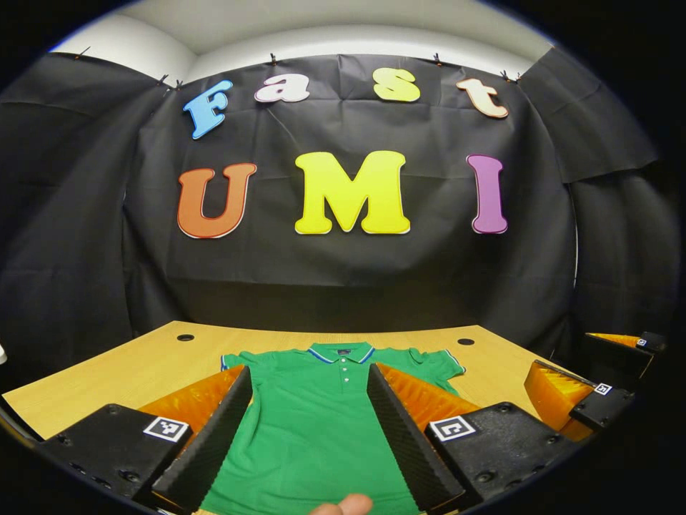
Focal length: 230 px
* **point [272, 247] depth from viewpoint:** 61.7 centimetres.
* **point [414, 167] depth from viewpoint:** 62.1 centimetres.
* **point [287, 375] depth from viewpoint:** 39.0 centimetres.
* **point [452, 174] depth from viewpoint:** 61.4 centimetres.
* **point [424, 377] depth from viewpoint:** 38.8 centimetres.
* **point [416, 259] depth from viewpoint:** 63.3 centimetres.
